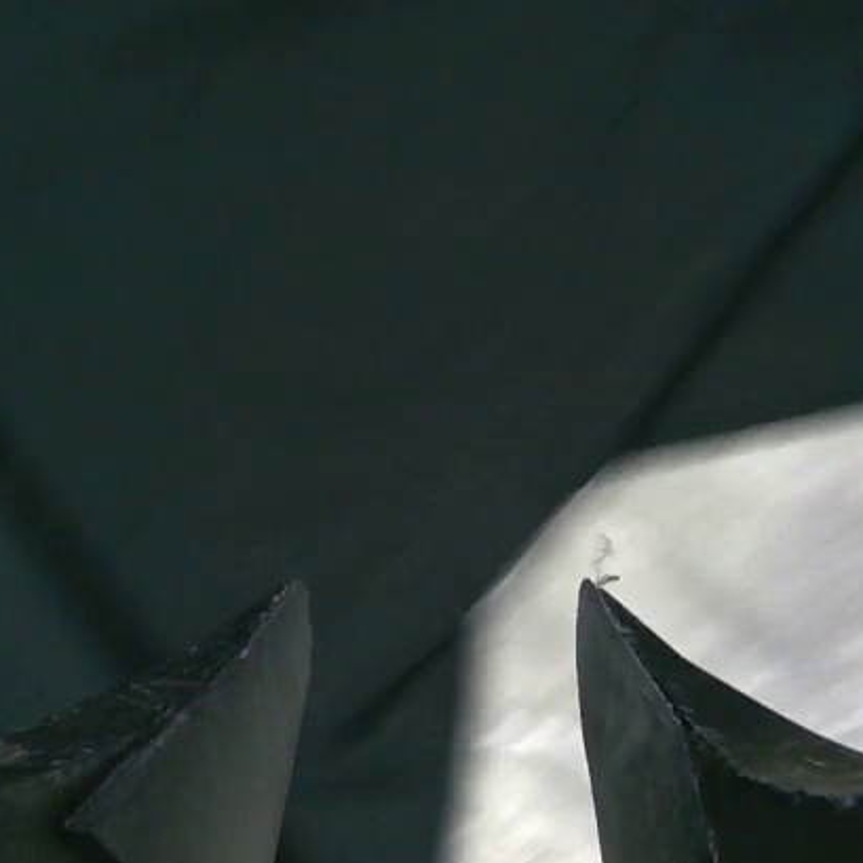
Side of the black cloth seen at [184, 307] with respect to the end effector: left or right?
left

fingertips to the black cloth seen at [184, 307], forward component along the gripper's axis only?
10.7 cm

